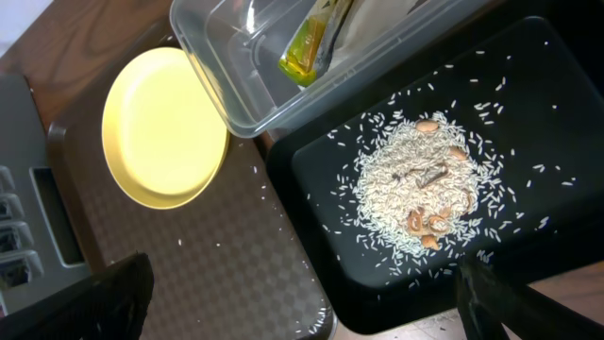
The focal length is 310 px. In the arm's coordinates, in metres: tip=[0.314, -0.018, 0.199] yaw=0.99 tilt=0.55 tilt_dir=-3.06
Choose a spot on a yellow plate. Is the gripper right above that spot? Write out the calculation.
Yellow plate: pixel (164, 128)
Spot straight below the gripper: (377, 205)
Gap right in the picture ≈ -0.252 m
Gap up in the picture ≈ 0.081 m
Picture right, in the arm's axes = (cos(yaw), sin(yaw)) = (cos(0.99), sin(0.99)) = (0.549, 0.836)
Picture up, in the arm's axes = (-sin(yaw), cos(yaw)) = (-0.836, 0.549)
Move = gap right * picture right + gap up * picture up = -0.252 * (0.549, 0.836) + 0.081 * (-0.836, 0.549) = (-0.206, -0.166) m
Goal = tip + move = (0.314, -0.018) + (-0.206, -0.166) = (0.108, -0.184) m
Length of the move = sqrt((-0.206)^2 + (-0.166)^2) = 0.265 m
Lined up (within 0.02 m)? 0.265 >= 0.02, so no
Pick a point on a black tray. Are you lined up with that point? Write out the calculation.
Black tray: pixel (552, 71)
Spot straight below the gripper: (377, 205)
Gap right in the picture ≈ 0.133 m
Gap up in the picture ≈ 0.111 m
Picture right, in the arm's axes = (cos(yaw), sin(yaw)) = (cos(0.99), sin(0.99)) = (0.549, 0.836)
Picture up, in the arm's axes = (-sin(yaw), cos(yaw)) = (-0.836, 0.549)
Move = gap right * picture right + gap up * picture up = 0.133 * (0.549, 0.836) + 0.111 * (-0.836, 0.549) = (-0.020, 0.172) m
Goal = tip + move = (0.314, -0.018) + (-0.020, 0.172) = (0.294, 0.154) m
Length of the move = sqrt((-0.020)^2 + 0.172^2) = 0.173 m
Lined up (within 0.02 m)? 0.173 >= 0.02, so no
